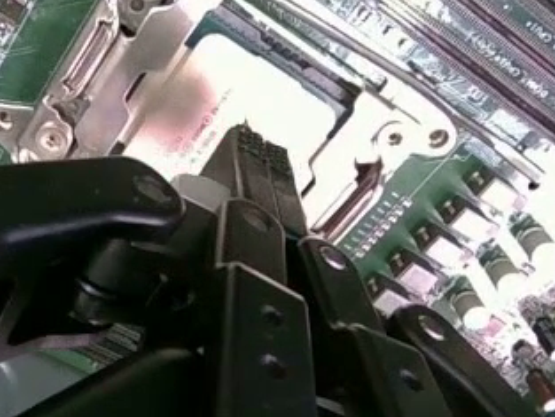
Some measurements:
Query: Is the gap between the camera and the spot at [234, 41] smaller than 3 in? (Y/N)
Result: N
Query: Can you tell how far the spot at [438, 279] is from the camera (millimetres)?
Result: Maybe 206 mm.
